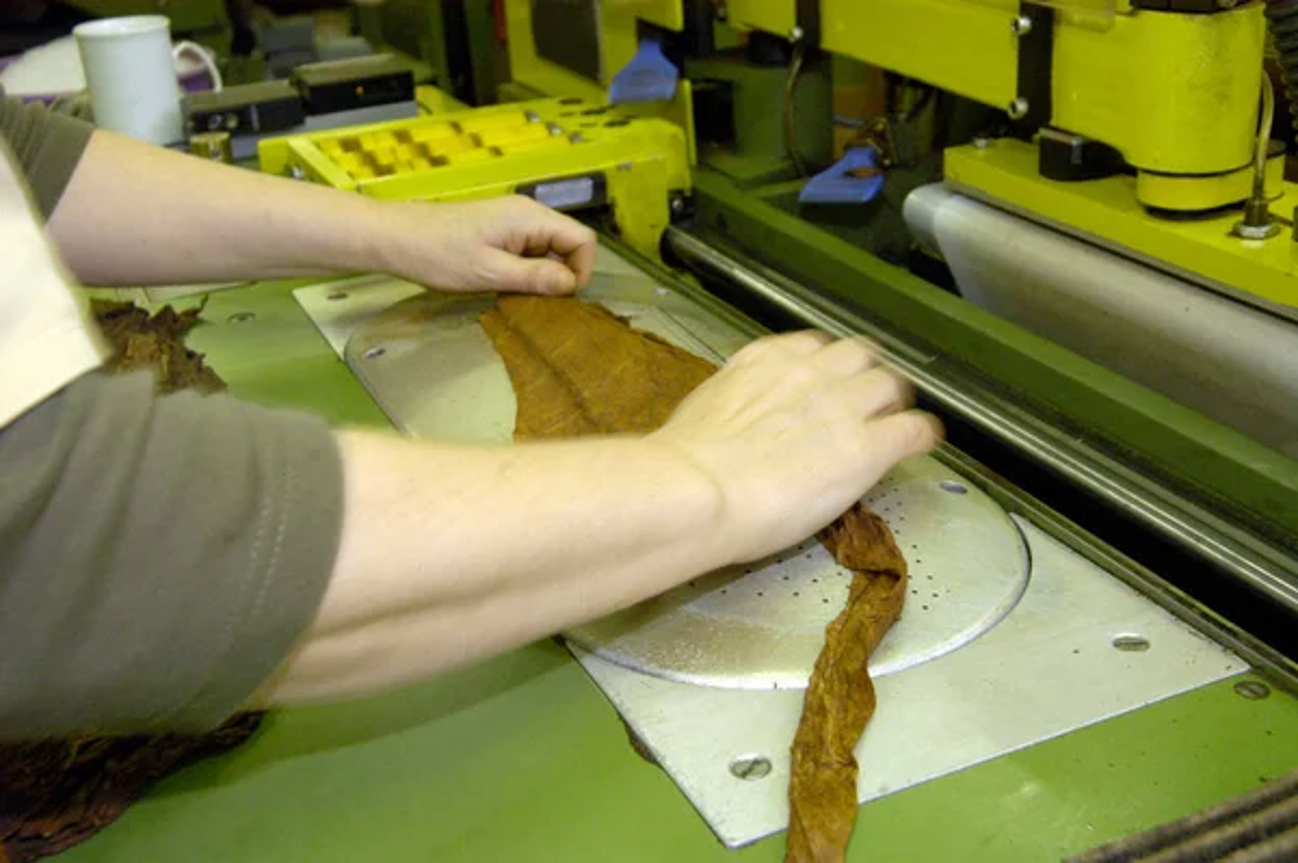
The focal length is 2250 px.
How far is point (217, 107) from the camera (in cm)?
177.8
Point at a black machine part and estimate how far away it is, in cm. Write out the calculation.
Pixel: (245, 109)
Opposite edges: (184, 113), (301, 104)
Span in pixels = sqrt((301 - 184)**2 + (113 - 104)**2) = 117 px
Real span ~ 9.2 cm
Depth = focal length * real span / span in pixels = 2250 * 9.2 / 117 = 176.9 cm
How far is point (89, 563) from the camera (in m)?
0.91
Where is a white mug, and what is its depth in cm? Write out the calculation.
Pixel: (133, 76)
Opposite edges: (109, 18), (159, 143)
Span in pixels = sqrt((159 - 109)**2 + (143 - 18)**2) = 135 px
Real span ~ 10.6 cm
Depth = focal length * real span / span in pixels = 2250 * 10.6 / 135 = 176.7 cm
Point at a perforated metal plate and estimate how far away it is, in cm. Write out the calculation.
Pixel: (814, 593)
Opposite edges: (602, 658), (1022, 541)
Span in pixels = sqrt((1022 - 602)**2 + (658 - 541)**2) = 436 px
Real span ~ 21.5 cm
Depth = focal length * real span / span in pixels = 2250 * 21.5 / 436 = 111.0 cm
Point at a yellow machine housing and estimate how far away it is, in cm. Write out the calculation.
Pixel: (505, 158)
Opposite edges: (262, 150), (686, 167)
Span in pixels = sqrt((686 - 262)**2 + (167 - 150)**2) = 424 px
Real span ~ 30.0 cm
Depth = focal length * real span / span in pixels = 2250 * 30.0 / 424 = 159.2 cm
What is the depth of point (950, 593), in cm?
111.8
